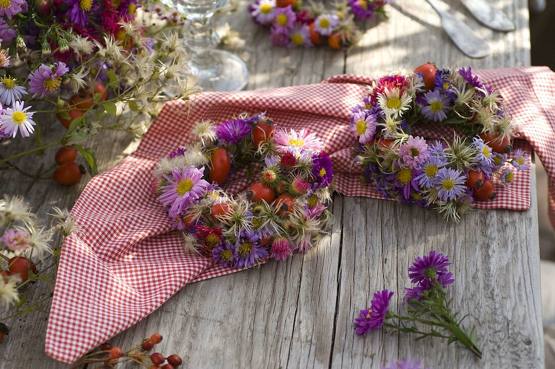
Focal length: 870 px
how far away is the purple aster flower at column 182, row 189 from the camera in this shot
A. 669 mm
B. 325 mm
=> A
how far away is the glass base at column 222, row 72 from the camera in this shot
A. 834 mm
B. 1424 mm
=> A
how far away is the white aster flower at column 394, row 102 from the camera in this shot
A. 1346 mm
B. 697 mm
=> B
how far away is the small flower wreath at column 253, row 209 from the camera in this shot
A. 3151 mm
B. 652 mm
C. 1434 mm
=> B
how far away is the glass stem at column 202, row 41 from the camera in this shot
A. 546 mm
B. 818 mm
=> B
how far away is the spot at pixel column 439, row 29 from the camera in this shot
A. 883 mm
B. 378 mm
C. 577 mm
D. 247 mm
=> A
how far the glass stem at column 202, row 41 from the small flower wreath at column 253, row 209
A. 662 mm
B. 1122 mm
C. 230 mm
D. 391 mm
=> C
